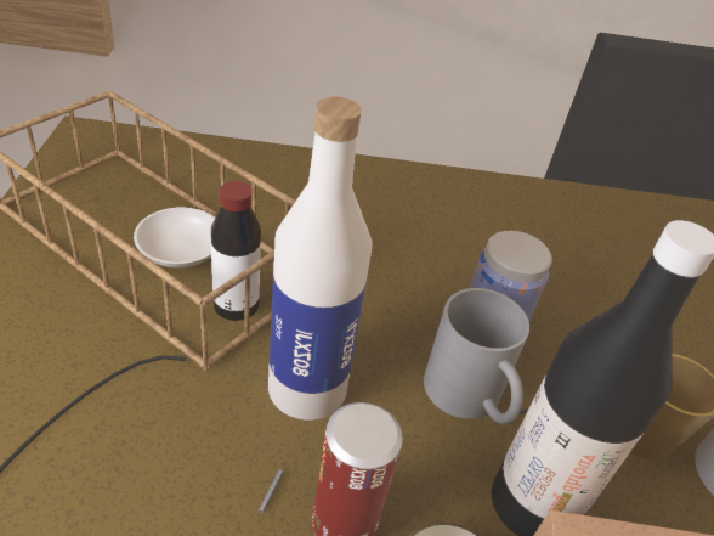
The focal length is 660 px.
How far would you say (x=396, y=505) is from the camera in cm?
56.2

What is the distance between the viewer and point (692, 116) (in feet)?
5.154

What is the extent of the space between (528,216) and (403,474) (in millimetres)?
442

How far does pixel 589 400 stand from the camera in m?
0.435

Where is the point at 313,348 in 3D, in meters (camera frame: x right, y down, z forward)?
(-0.036, 0.066, 0.547)

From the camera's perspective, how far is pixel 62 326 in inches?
26.03

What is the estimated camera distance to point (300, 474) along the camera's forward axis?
1.878 ft

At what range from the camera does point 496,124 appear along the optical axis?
2779 mm

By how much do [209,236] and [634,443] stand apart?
0.506m

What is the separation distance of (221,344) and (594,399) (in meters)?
0.375

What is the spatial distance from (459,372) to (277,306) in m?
0.179

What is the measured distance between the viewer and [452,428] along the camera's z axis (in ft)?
2.057

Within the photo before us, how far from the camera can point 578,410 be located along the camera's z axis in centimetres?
44.6

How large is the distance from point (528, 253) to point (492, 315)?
7.2cm

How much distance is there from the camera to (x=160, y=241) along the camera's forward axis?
2.512 feet

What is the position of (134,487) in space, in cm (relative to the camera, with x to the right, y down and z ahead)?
(-18.4, 18.1, 54.5)

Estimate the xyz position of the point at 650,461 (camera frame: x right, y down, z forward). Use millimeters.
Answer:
(276, 182, 627)

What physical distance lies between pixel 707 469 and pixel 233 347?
45.9 cm
